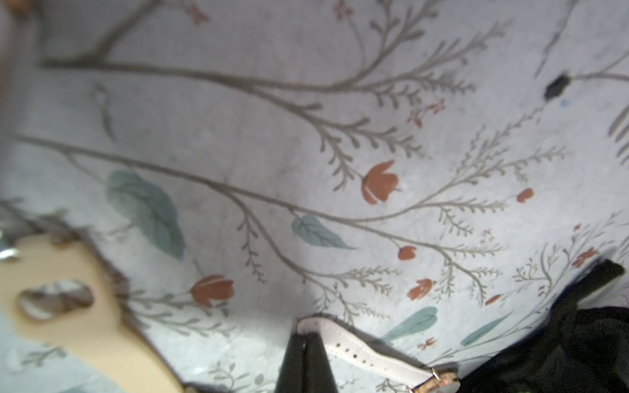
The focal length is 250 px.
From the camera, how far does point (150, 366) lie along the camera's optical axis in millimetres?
77

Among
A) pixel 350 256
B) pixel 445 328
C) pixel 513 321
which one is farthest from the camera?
pixel 513 321

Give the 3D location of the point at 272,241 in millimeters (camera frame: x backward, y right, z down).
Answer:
(-67, -11, 11)

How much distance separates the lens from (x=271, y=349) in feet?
0.30

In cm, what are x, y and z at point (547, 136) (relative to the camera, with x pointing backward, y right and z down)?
(-7.5, 6.8, -1.6)

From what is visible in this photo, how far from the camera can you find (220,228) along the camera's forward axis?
0.06 meters

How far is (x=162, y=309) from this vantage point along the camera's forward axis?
6.8cm

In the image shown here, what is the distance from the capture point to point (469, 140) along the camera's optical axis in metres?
0.07

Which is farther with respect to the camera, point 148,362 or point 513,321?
point 513,321

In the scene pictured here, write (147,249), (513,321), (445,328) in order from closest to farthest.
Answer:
(147,249), (445,328), (513,321)

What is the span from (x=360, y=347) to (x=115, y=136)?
109mm

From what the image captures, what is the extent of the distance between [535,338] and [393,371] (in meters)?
0.11

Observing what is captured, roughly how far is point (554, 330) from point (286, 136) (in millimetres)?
214

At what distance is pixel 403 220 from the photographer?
2.99 inches

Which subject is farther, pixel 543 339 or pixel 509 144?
pixel 543 339

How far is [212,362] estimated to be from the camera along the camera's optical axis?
8.7 centimetres

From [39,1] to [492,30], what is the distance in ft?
0.26

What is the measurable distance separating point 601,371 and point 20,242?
276 mm

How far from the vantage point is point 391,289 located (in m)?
0.09

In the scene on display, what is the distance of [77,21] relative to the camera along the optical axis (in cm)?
3.8

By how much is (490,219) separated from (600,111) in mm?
40

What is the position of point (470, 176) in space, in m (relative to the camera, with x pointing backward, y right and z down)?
(-0.074, 0.045, -0.005)

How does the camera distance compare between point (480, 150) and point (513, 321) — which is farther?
point (513, 321)
